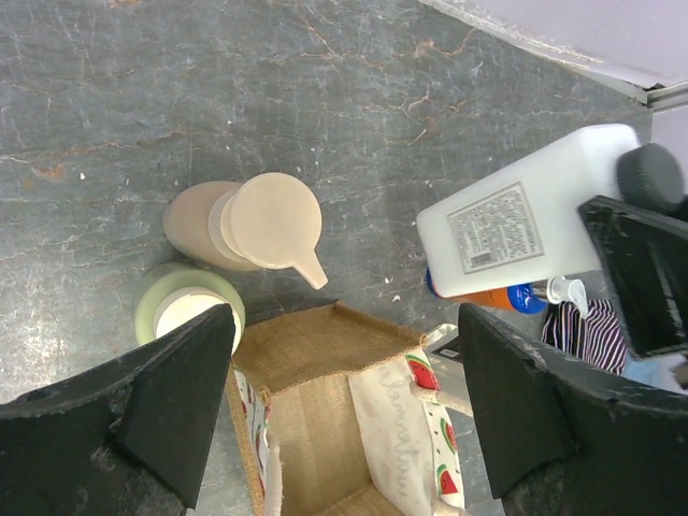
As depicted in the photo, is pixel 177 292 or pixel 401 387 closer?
pixel 177 292

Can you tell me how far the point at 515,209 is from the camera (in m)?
0.255

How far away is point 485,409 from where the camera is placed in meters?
0.118

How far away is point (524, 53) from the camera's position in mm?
572

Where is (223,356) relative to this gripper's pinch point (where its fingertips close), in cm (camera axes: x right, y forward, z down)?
(-3.9, -1.4, 1.3)

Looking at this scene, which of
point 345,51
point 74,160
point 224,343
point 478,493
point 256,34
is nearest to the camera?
point 224,343

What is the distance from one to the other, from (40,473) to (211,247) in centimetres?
21.2

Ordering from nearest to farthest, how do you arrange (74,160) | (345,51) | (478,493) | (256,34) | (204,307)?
(204,307)
(74,160)
(256,34)
(345,51)
(478,493)

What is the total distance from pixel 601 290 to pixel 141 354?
729 mm

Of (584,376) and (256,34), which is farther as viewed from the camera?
(256,34)

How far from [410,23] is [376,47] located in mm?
59

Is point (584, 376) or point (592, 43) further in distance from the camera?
point (592, 43)

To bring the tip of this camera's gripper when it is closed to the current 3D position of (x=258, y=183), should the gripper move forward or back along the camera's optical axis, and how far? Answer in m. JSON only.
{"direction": "forward", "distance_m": 0.056}

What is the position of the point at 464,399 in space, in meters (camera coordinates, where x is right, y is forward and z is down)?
(0.092, 0.335, 0.114)

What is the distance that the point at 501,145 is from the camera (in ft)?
1.828

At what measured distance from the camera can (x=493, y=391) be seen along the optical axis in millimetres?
112

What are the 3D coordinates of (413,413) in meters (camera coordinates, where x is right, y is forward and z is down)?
(0.054, 0.359, 0.134)

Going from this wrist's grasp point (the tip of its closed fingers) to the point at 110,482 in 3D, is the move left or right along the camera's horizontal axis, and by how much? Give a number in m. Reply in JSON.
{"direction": "left", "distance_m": 0.040}

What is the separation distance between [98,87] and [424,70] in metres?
0.343

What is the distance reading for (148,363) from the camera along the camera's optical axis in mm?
92

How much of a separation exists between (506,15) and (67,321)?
0.573m

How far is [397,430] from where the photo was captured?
0.388m

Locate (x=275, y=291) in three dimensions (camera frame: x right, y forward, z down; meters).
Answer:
(-0.075, 0.422, 0.035)

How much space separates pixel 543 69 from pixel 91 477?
682 mm

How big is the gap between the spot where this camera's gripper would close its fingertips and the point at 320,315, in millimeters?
282

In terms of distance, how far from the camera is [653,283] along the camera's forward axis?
7.47 inches

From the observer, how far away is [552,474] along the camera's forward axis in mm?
80
